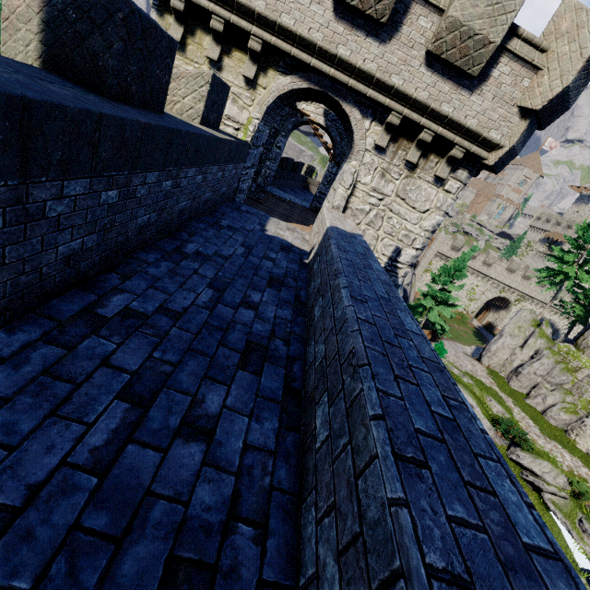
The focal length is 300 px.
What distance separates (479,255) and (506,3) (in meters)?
47.0

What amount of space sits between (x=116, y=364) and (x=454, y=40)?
922 cm

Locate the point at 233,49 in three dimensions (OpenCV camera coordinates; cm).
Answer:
(-160, -640, 769)

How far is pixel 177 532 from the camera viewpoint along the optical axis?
5.63 ft

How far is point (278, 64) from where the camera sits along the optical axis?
7.78 m

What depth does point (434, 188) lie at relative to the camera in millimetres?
8844

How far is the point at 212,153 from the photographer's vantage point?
5.58 meters

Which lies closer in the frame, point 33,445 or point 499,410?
point 33,445

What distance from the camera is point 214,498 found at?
1.93m

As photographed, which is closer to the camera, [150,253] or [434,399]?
[434,399]

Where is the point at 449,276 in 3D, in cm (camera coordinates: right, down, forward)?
(1489, -182, 2844)

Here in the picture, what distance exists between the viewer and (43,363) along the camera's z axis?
221 centimetres

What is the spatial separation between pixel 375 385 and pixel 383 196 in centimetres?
823

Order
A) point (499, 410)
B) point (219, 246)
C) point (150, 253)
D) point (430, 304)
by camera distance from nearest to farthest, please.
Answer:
point (150, 253)
point (219, 246)
point (499, 410)
point (430, 304)

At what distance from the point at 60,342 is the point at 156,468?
1.37 meters

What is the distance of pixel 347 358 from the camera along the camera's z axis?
237 cm

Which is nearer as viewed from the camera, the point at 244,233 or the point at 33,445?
the point at 33,445

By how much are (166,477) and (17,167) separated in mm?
2266

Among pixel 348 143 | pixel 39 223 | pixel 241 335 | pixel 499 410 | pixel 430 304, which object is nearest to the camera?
pixel 39 223

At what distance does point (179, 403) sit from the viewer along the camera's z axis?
241cm

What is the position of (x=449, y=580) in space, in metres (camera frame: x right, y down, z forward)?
(0.56, 1.04, 1.08)

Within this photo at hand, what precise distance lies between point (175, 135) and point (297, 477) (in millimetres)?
4166

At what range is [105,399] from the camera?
219cm
